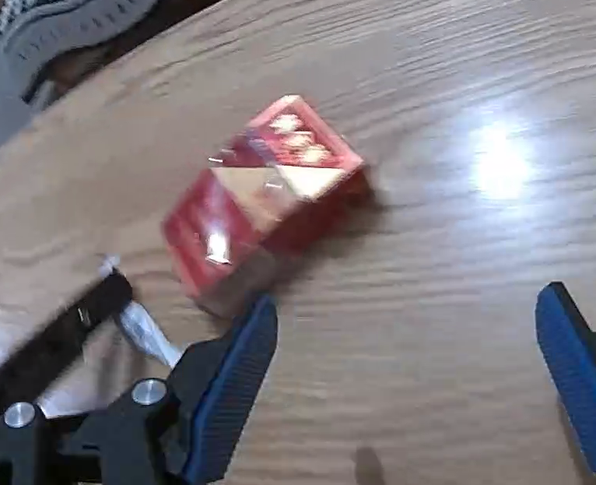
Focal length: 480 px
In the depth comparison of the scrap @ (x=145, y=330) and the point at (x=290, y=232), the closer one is the point at (x=290, y=232).
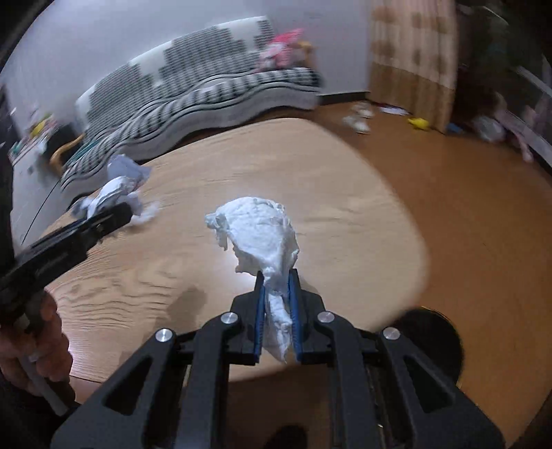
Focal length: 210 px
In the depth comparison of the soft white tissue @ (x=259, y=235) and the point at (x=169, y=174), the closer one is the soft white tissue @ (x=259, y=235).
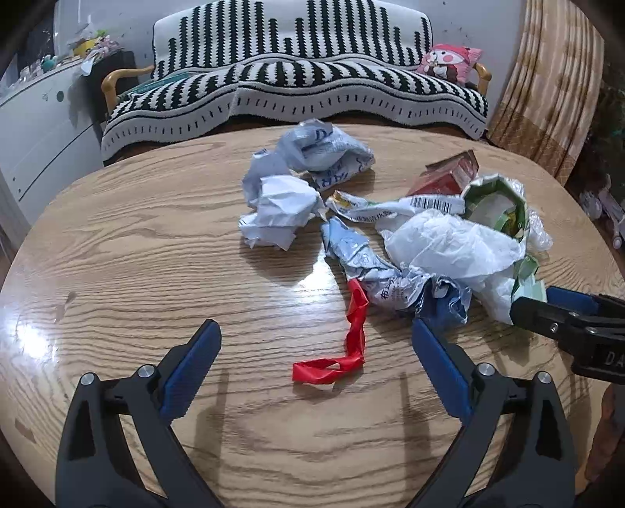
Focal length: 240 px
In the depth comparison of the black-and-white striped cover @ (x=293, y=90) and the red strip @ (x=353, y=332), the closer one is the red strip.
